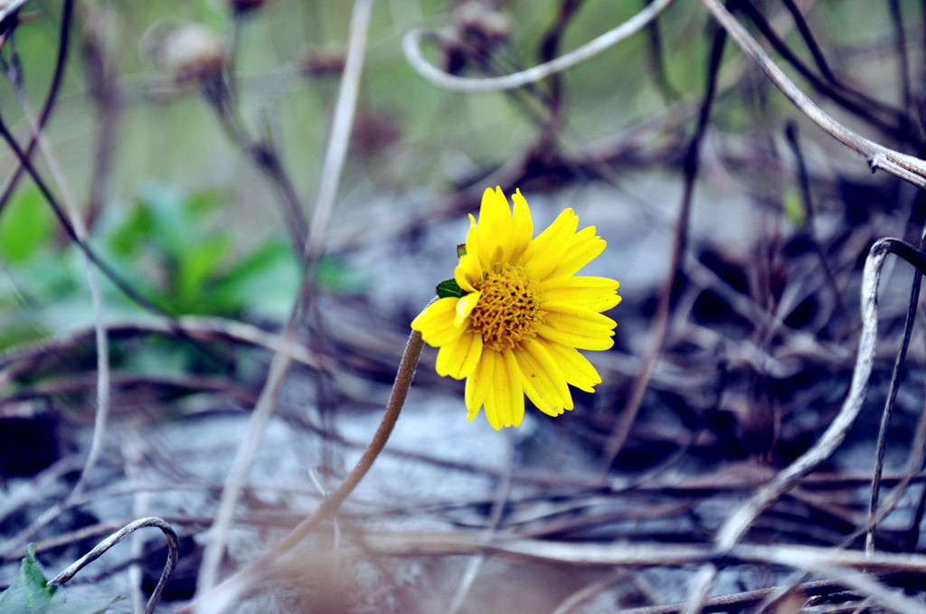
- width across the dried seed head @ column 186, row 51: 13 mm
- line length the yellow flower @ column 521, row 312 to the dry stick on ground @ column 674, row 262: 43 mm
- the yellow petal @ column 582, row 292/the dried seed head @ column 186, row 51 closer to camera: the yellow petal
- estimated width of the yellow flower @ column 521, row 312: 22 mm
